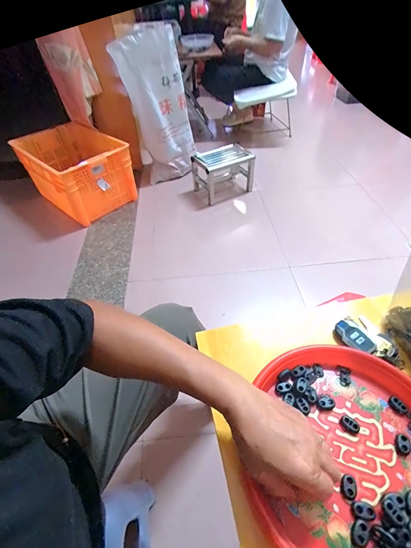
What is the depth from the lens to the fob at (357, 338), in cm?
40.1
